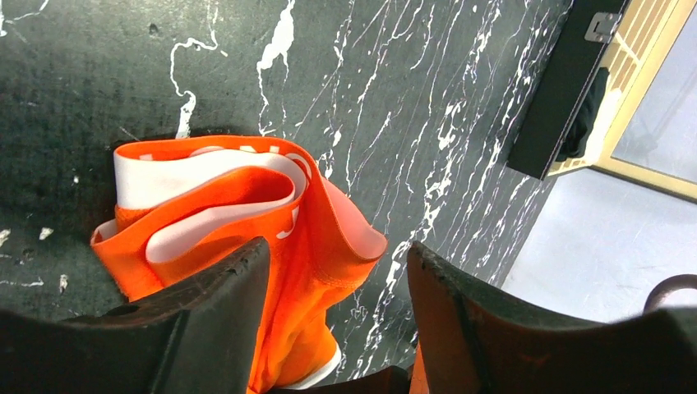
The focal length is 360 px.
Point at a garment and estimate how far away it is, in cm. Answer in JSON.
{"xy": [572, 149], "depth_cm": 40.5}
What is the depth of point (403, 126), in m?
0.255
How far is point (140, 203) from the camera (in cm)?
13.5
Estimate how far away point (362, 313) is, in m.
0.346
